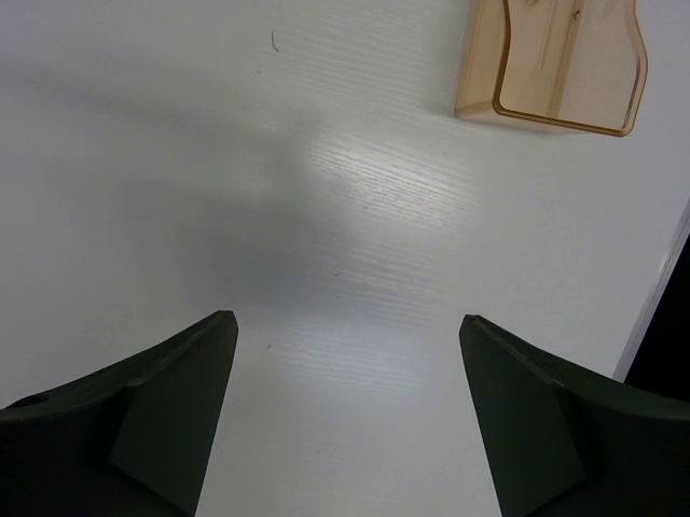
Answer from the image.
forward reach from the gripper tips to the translucent tan plastic tray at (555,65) (mm) = 189
the translucent tan plastic tray left-right relation to gripper = right
